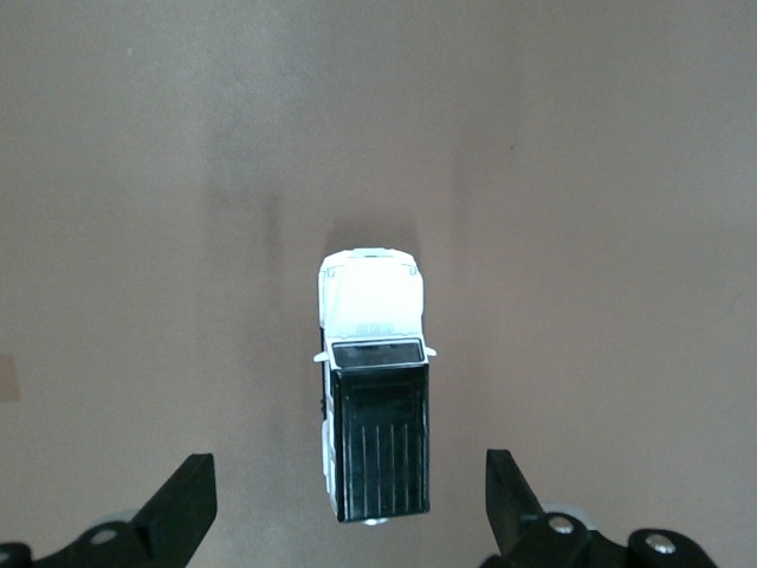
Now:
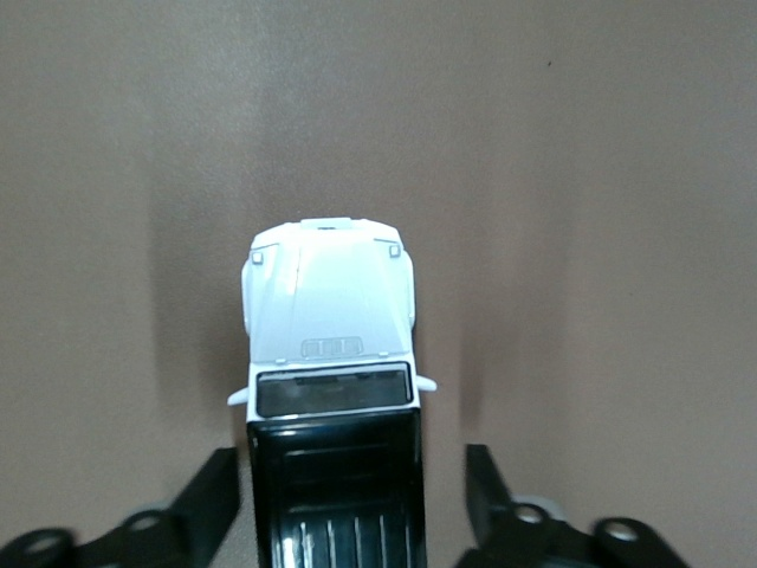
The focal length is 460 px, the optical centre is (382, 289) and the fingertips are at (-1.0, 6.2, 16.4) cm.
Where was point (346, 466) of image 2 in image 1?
[387, 396]
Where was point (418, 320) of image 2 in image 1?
[424, 314]
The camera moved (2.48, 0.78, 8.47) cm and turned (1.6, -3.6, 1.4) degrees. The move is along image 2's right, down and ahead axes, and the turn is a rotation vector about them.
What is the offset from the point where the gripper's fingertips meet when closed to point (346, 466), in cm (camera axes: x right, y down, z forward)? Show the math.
In image 1: (387, 396)
Lens distortion: small
With the camera's turn undone = (387, 396) rotated by (-1.6, 3.6, -1.4) degrees = (419, 409)
Disparity in x = 419 - 346 = 73 px
Pixels from centre = 419 - 382 = 37 px
Depth = (focal length · move right - pixels from centre · move ahead) / disparity = (460 · 2.48 - 37 · 8.47) / 73 = (1140.8 - 313.39) / 73 = 827.41 / 73 = 11.3 cm
Right of the camera = (x - centre x) · depth / focal length = (346 - 382) · 11.3 / 460 = -0.9 cm
Down from the camera = (y - centre y) · depth / focal length = (466 - 289) · 11.3 / 460 = 4.3 cm
From the fingertips = (right, down, depth) - fingertips = (-0.9, 4.3, 11.3) - (-1.0, 6.2, 16.4) = (0.1, -1.9, -5.1) cm
Would closing now pinch that exact spot? no
